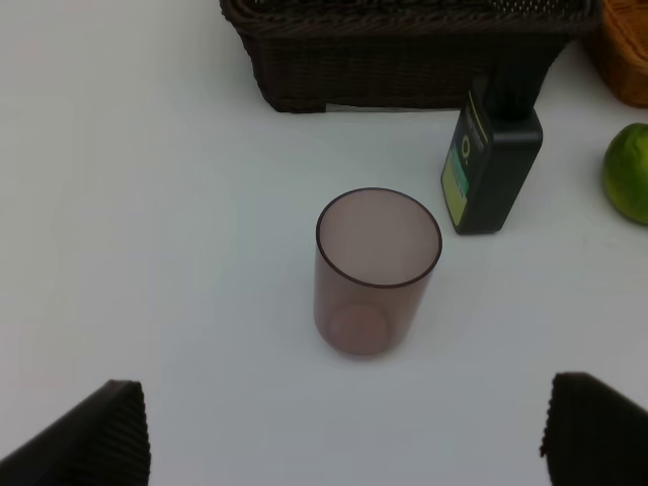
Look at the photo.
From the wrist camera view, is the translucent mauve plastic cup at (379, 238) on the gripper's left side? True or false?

false

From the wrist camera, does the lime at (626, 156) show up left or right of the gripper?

right

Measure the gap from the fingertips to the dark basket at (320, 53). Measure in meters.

0.410

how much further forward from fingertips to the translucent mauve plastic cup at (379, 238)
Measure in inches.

10.0

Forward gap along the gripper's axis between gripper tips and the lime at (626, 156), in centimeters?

36.6

